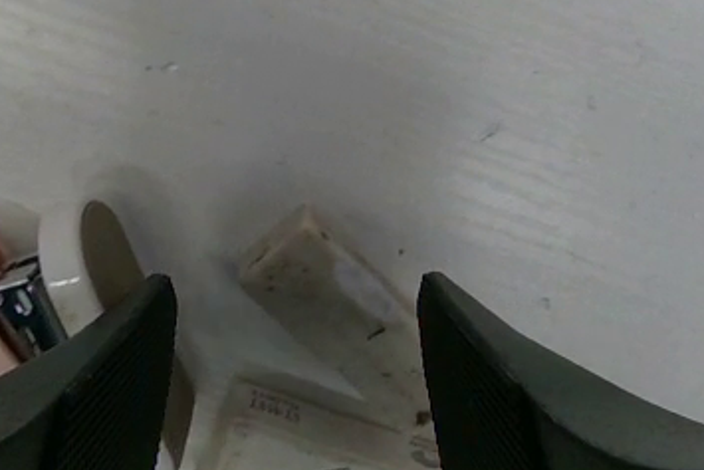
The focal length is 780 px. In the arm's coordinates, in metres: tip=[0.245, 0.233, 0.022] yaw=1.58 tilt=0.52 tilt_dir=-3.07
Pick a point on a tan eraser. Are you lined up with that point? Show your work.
Tan eraser: pixel (318, 282)
Going straight down, the gripper lands at: (297, 258)
Error right in the picture ≈ 0.004 m
Error up in the picture ≈ -0.005 m
Picture right, in the arm's axes = (cos(yaw), sin(yaw)) = (cos(1.58), sin(1.58)) = (-0.009, 1.000)
Picture up, in the arm's axes = (-sin(yaw), cos(yaw)) = (-1.000, -0.009)
Move = error right × picture right + error up × picture up = 0.004 × (-0.009, 1.000) + (-0.005) × (-1.000, -0.009) = (0.005, 0.004) m
Goal = tip + move = (0.245, 0.233) + (0.005, 0.004) = (0.250, 0.237) m
Length of the move = √(0.005² + 0.004²) = 0.006 m
Lined up (within 0.02 m)? 0.006 < 0.02, so yes
